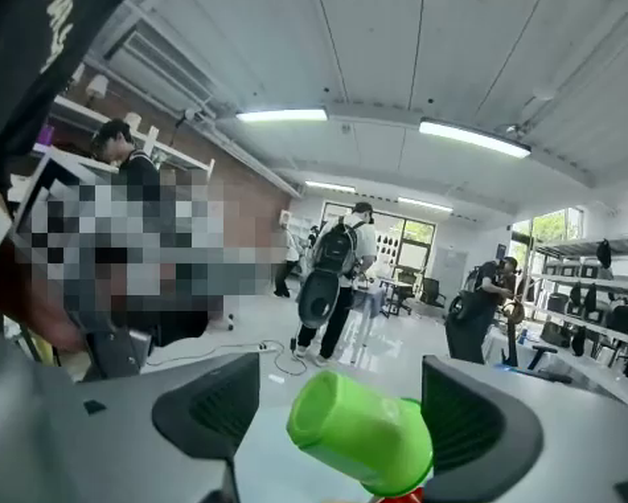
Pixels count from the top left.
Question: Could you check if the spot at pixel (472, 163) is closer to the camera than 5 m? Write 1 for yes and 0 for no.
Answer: 1

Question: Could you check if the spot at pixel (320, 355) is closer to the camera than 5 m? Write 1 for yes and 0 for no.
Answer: 1

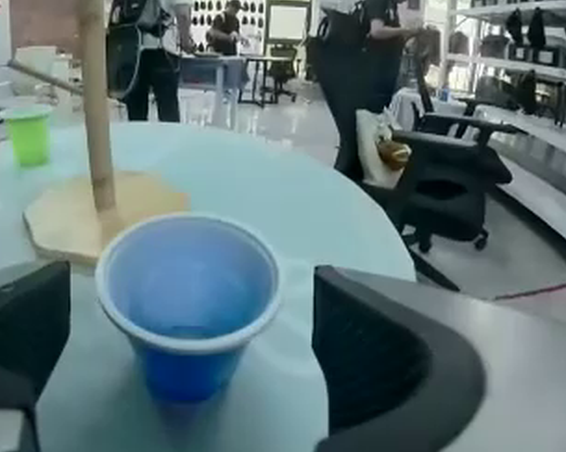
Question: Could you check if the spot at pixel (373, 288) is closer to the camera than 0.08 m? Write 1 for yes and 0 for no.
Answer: 0

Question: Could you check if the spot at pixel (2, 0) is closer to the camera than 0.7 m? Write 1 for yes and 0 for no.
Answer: 0

